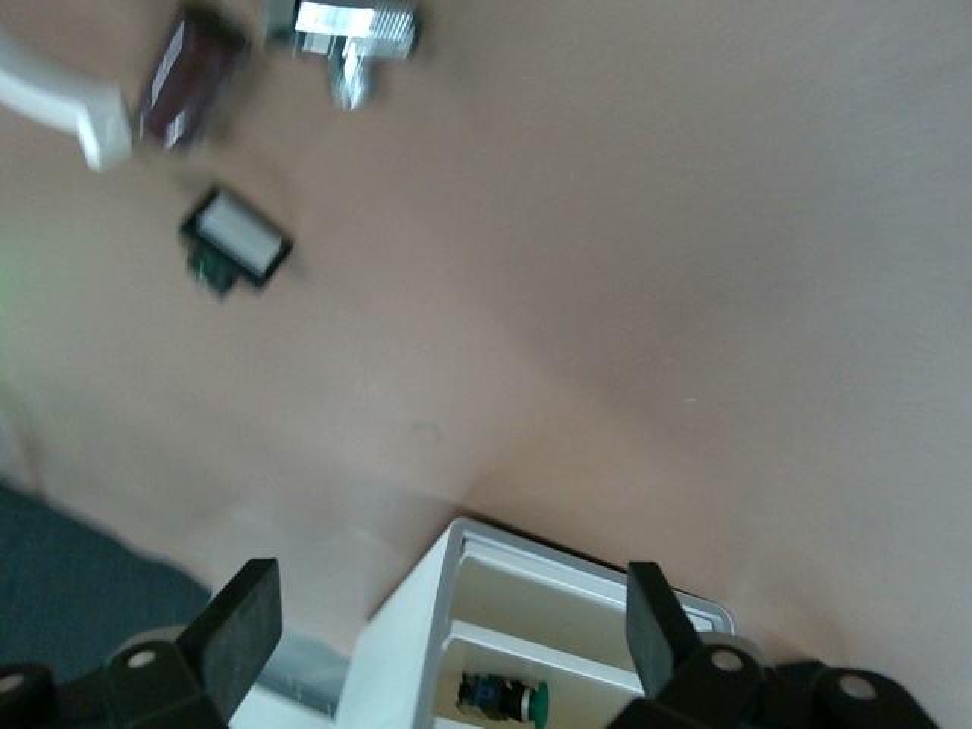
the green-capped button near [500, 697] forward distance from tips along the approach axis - 33.7 centimeters
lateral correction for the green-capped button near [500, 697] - right
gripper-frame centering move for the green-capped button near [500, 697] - right: 1.8 centimeters / down: 26.0 centimeters
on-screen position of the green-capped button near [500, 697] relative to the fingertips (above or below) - below
